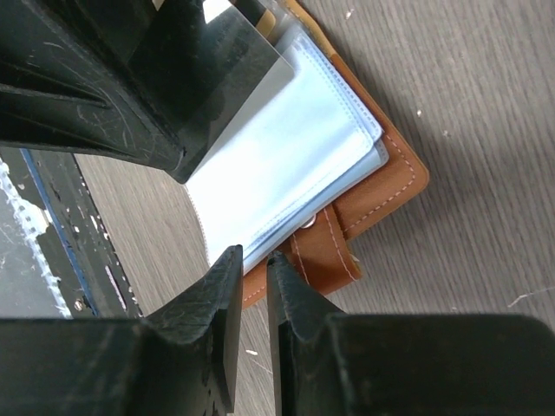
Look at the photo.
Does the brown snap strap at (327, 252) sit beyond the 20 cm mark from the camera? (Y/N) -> N
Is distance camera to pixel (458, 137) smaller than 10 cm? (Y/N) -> N
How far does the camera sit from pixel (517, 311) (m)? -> ~0.141 m
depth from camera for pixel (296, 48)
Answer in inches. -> ~5.7 in
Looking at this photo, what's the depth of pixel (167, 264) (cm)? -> ~24.3 cm
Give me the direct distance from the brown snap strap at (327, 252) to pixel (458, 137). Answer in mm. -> ~61 mm
